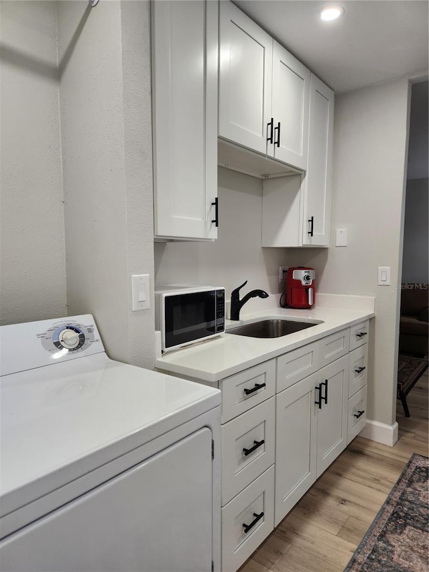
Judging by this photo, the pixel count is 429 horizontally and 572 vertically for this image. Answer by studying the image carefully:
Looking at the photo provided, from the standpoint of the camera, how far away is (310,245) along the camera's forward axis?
8.21 feet

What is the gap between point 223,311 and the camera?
5.71 feet

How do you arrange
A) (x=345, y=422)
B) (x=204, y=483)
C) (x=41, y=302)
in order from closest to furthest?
(x=204, y=483) < (x=41, y=302) < (x=345, y=422)

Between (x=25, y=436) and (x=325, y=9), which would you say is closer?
(x=25, y=436)

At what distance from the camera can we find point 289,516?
179 cm

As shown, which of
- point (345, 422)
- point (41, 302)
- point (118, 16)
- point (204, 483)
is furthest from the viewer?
point (345, 422)

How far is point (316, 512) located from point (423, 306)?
405 centimetres

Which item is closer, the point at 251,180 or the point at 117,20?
the point at 117,20

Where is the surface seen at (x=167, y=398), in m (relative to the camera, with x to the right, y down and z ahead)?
(-0.12, 0.29, 0.95)

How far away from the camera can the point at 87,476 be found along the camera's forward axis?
2.24ft

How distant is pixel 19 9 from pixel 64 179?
1.99ft

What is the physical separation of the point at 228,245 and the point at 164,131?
102cm

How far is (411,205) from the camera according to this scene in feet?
20.4

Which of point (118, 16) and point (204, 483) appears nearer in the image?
point (204, 483)

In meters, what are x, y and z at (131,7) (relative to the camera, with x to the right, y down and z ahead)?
(-0.28, -0.94, 1.23)

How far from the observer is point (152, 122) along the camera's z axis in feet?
4.34

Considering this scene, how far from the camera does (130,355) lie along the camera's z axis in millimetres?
1296

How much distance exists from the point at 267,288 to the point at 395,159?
1.21 metres

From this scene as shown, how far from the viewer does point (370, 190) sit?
2.54m

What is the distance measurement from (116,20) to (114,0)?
69mm

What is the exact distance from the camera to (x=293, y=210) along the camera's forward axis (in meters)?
2.39

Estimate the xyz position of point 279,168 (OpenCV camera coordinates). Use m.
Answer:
(0.40, -0.73, 2.25)

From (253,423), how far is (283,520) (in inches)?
28.8
